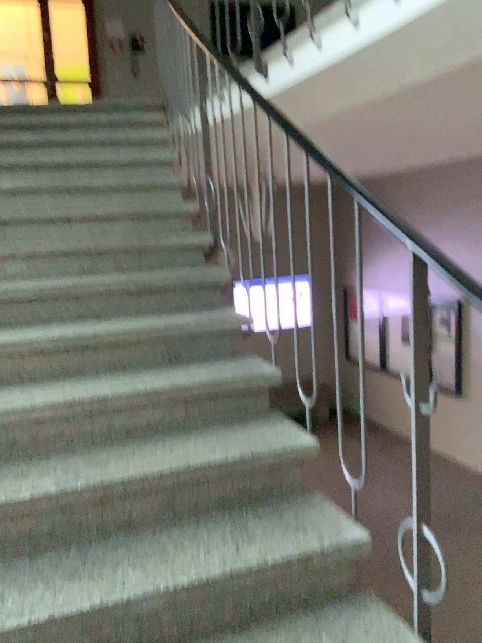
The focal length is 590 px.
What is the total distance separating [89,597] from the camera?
136 cm

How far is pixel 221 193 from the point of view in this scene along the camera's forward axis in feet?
8.70

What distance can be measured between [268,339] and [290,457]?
56 cm

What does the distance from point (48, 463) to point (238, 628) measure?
76 centimetres

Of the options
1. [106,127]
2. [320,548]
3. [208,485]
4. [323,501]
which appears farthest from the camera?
[106,127]

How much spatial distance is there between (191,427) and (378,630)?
32.8 inches

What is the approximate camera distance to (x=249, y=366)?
2290mm

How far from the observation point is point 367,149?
4333 millimetres

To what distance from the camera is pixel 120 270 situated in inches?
106

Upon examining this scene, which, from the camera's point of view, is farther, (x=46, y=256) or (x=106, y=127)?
(x=106, y=127)

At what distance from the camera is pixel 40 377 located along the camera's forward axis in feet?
6.79

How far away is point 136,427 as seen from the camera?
6.26 ft

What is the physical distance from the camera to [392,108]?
10.4ft

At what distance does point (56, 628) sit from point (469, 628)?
3869mm

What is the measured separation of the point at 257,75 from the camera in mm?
3290

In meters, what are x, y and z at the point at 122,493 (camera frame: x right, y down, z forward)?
(-0.33, 0.48, 1.64)

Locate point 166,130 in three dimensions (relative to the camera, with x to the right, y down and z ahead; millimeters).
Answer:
(-516, -1333, 4080)

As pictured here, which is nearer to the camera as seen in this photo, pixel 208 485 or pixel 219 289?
pixel 208 485

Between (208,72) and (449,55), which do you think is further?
(208,72)

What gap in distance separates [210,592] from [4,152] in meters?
3.25

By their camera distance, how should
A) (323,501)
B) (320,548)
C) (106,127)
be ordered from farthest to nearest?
(106,127)
(323,501)
(320,548)

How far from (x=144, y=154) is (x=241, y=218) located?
155 centimetres

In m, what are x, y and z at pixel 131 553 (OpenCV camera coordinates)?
(-0.29, 0.61, 1.55)
